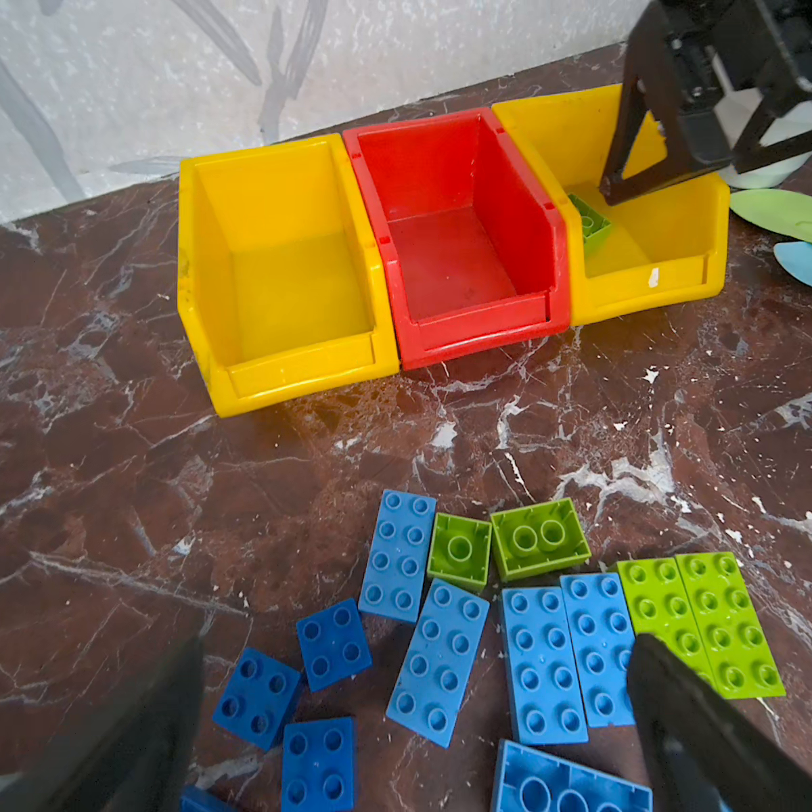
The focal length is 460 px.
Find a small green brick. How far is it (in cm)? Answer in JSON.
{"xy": [459, 548], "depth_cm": 25.7}
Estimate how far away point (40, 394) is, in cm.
33.0
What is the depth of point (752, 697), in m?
0.22
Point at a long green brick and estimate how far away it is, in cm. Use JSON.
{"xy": [743, 666], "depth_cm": 22.3}
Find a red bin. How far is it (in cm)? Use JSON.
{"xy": [467, 224], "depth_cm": 40.8}
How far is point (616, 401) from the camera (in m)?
0.32
